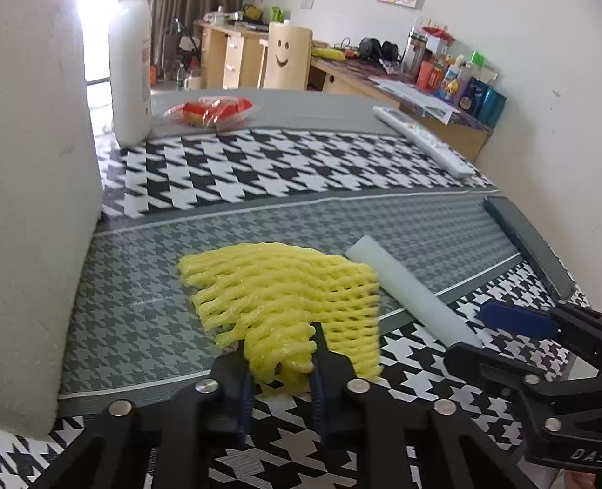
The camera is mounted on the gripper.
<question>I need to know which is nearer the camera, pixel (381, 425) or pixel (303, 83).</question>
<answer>pixel (381, 425)</answer>
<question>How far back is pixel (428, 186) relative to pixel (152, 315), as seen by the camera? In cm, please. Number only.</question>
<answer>16.7</answer>
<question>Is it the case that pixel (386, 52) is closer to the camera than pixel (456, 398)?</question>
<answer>No</answer>
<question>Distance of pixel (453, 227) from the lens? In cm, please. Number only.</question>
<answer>24.9</answer>
